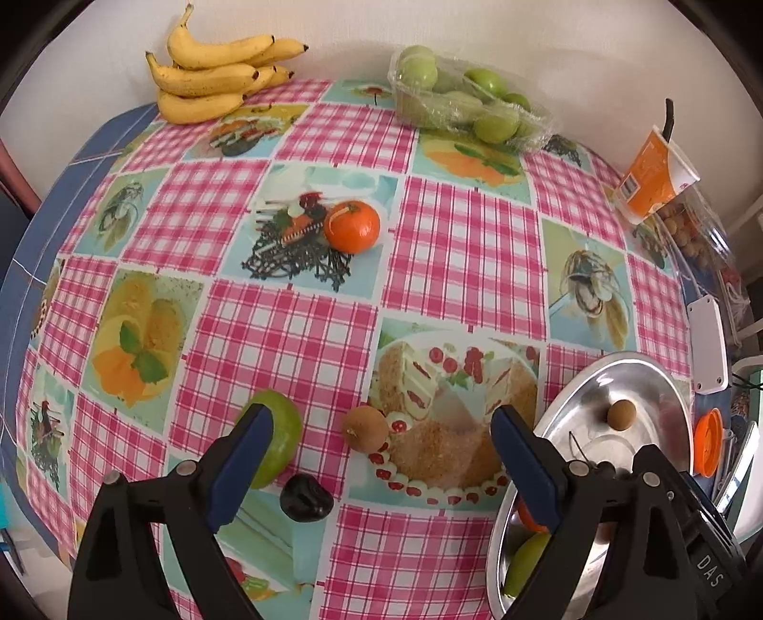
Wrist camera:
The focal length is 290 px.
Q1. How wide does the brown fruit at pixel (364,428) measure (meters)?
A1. Looks like 0.026 meters.

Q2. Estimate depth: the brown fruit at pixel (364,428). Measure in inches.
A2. Roughly 5.7 inches from the viewpoint.

